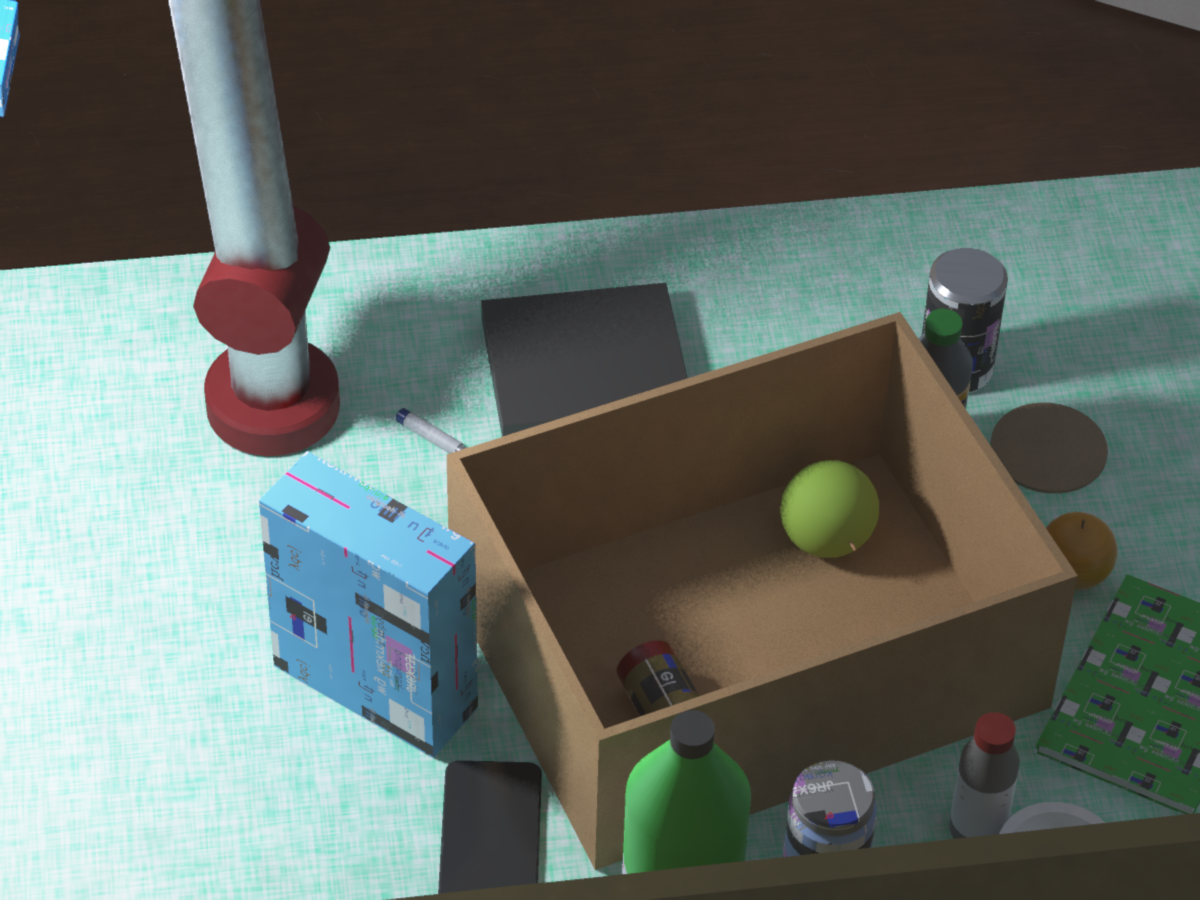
**Question:** Distance between the marker @ (428,431) and the box @ (578,350) please
Answer in metres.
**Answer:** Close to 0.15 m.

**Question:** Distance between the spot at (862,693) and the bottle @ (985,779) please
Answer in metres.
**Answer:** Close to 0.11 m.

**Question:** Distance between the spot at (1103,816) and the spot at (771,846) please
Answer in metres.
**Answer:** Close to 0.26 m.

**Question:** Distance between the spot at (135,410) and the spot at (48,581) please
Answer in metres.
**Answer:** Close to 0.20 m.

**Question:** Distance between the spot at (814,411) and the spot at (430,188) please
Answer in metres.
**Answer:** Close to 1.69 m.

**Question:** The marker @ (428,431) — depth (metres)?
**Answer:** Approximately 2.88 m.

